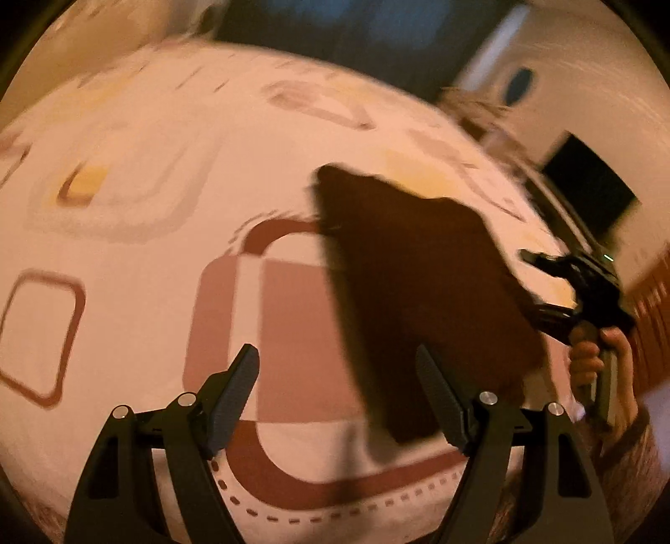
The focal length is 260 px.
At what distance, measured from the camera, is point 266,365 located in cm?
14.1

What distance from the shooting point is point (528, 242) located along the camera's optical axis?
1.567ft

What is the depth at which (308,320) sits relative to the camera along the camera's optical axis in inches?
6.69

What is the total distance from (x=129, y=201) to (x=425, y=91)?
130.15 inches

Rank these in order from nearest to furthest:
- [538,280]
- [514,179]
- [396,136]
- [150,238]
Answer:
1. [150,238]
2. [538,280]
3. [396,136]
4. [514,179]

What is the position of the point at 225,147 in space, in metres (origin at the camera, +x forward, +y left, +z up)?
(0.256, 0.134, 0.158)

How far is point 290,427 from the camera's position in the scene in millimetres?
124

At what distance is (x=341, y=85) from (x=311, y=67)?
332 millimetres

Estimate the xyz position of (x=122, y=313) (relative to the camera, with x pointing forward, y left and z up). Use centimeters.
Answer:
(11.8, 13.5, -2.2)

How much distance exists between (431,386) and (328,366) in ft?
0.252

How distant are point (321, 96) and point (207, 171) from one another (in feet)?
1.605

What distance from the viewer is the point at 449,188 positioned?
1.429 feet

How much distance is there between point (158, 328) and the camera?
0.125 metres

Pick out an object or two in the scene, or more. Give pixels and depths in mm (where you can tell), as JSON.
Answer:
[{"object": "garment", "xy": [423, 285]}, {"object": "bedspread", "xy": [138, 234], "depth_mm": 153}]

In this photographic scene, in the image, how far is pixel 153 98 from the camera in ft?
0.933

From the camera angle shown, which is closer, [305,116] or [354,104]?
[305,116]

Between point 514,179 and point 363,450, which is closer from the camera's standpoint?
point 363,450

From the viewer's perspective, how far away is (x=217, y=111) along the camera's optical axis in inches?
12.20
